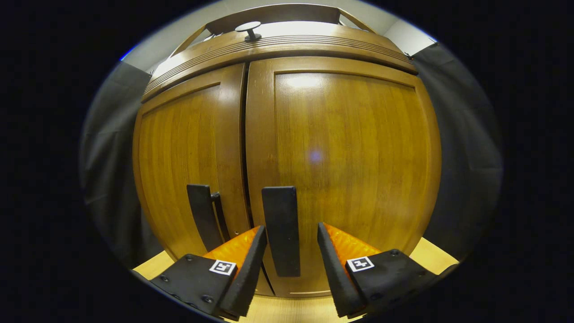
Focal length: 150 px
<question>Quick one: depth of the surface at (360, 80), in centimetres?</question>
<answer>13.2 cm.</answer>
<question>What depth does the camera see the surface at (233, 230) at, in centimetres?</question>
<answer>15.0 cm.</answer>
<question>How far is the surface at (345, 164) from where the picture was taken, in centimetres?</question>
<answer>14.2 cm.</answer>
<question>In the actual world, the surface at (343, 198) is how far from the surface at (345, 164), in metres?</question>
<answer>0.041 m.</answer>
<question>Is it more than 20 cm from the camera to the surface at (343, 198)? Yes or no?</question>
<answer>No.</answer>
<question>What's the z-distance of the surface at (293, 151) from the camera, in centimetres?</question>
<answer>14.4 cm.</answer>
